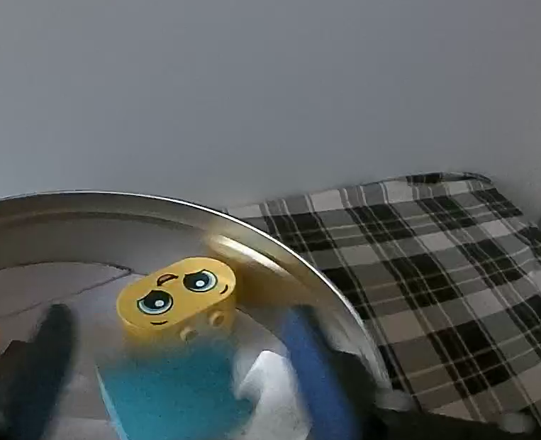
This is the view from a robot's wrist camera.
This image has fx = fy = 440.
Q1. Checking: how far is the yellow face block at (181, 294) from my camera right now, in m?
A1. 0.199 m

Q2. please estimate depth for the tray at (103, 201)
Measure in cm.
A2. 22.0 cm

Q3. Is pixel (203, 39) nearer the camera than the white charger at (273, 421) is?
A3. nope

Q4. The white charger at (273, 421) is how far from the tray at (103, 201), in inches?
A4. 5.6 in

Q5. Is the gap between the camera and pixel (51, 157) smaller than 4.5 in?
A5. nope

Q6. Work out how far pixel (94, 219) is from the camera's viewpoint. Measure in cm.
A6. 22.2 cm

